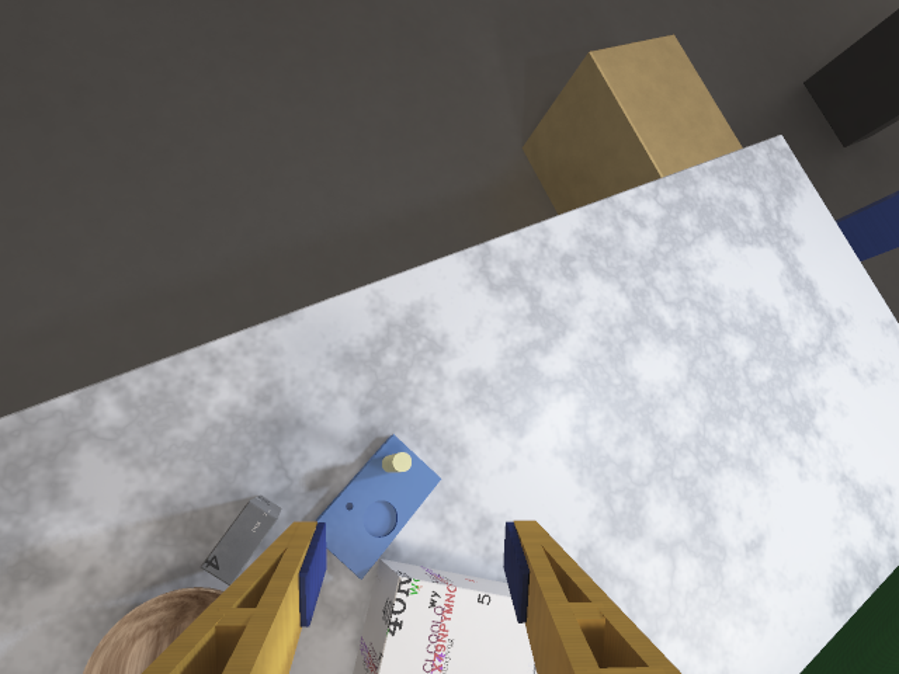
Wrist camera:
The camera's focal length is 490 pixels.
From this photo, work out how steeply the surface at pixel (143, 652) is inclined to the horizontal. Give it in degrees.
49

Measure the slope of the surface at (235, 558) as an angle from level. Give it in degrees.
0

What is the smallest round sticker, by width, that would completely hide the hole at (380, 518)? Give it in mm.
30

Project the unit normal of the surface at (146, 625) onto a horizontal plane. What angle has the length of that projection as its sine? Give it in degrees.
56

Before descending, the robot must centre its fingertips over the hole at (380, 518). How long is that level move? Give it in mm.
55

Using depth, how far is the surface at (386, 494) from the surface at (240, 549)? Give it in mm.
156

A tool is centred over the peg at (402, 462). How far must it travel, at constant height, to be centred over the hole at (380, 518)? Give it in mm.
47

